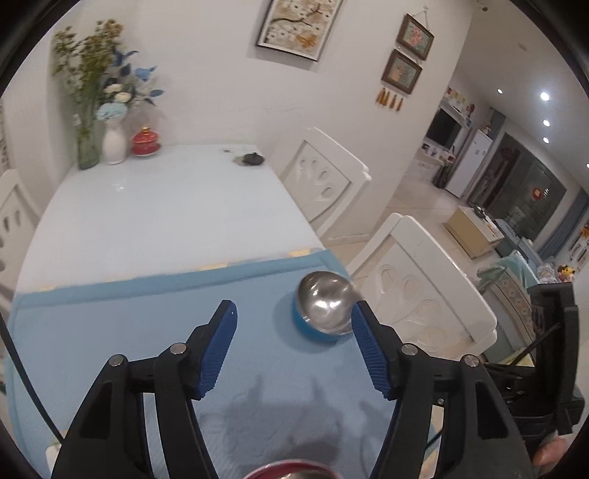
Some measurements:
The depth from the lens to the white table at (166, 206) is 483 millimeters.
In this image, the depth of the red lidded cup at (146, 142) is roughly 575 millimeters.
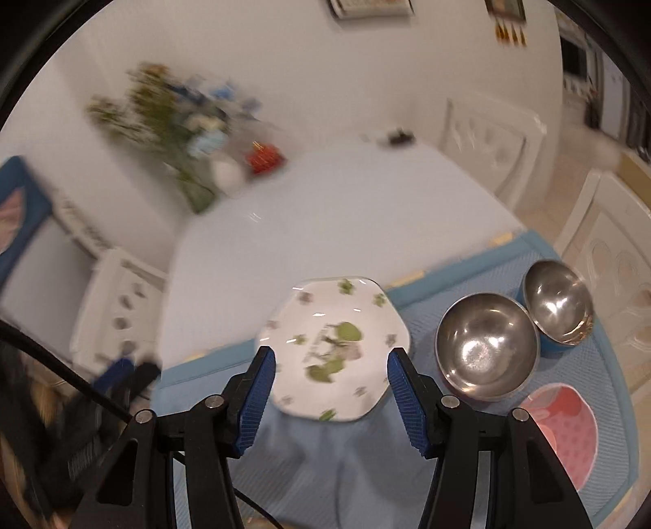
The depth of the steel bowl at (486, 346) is 232 millimeters.
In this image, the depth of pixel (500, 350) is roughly 224 millimeters.
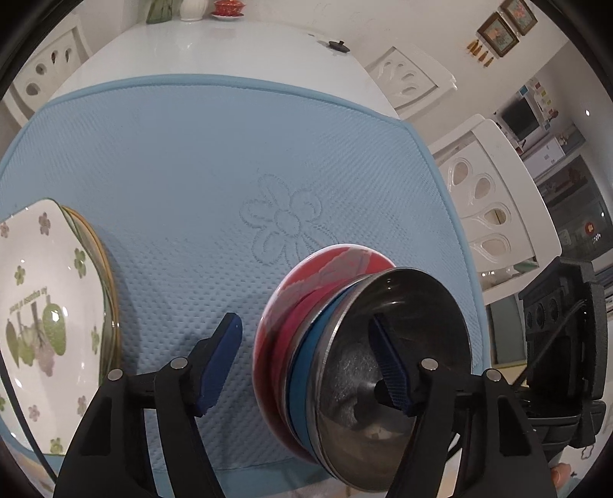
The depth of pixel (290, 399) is 80 millimeters.
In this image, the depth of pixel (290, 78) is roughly 339 millimeters.
